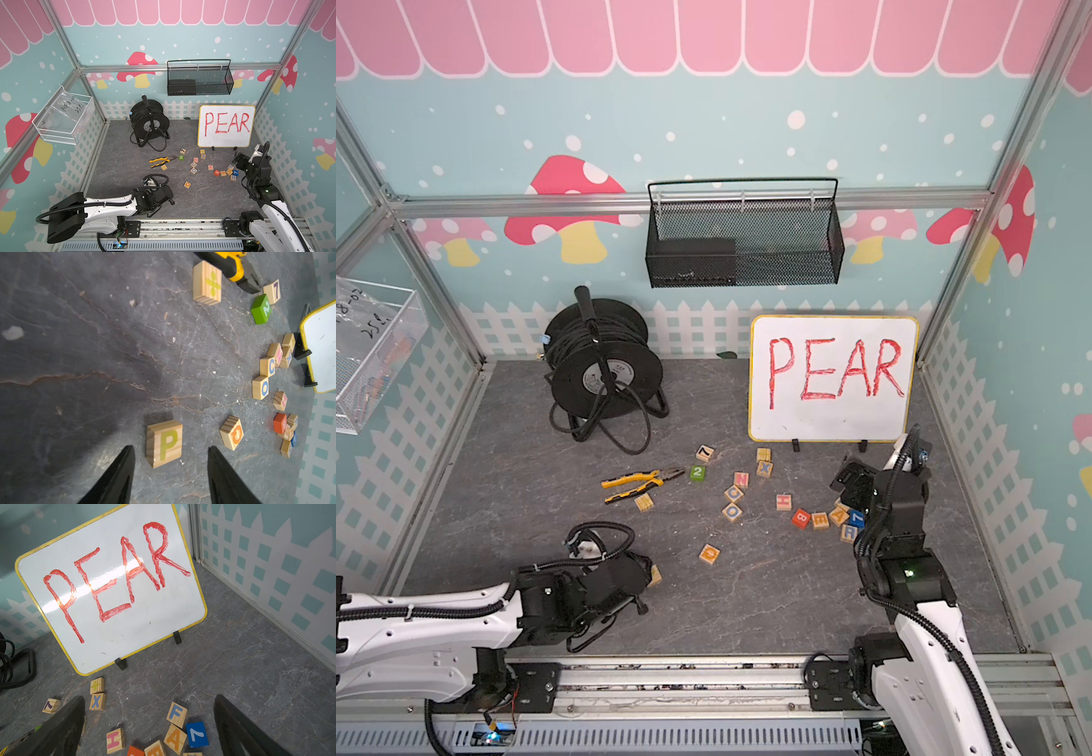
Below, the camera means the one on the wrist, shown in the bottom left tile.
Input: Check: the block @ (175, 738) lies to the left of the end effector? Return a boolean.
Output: false
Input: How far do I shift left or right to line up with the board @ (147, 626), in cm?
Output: About 0.7 centimeters to the left.
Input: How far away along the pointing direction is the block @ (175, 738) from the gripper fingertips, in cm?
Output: 7.2 centimeters ahead.
